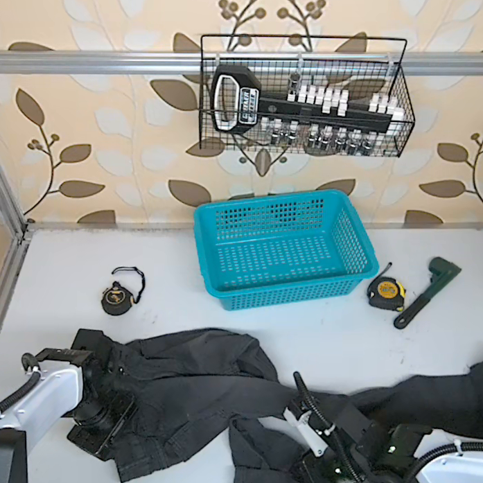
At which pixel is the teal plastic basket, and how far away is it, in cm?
(285, 249), 119.2 cm
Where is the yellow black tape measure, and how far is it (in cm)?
(386, 292), 107.5 cm
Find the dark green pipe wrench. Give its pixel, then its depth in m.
(443, 271), 1.125 m
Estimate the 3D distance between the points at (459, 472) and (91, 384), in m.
0.46
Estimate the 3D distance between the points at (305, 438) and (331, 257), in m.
0.49
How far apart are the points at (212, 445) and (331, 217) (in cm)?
58.7
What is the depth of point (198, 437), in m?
0.88
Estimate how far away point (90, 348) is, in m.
0.75
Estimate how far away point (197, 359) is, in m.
0.93
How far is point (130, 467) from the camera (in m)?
0.83
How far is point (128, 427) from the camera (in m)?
0.82
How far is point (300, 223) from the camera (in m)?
1.20
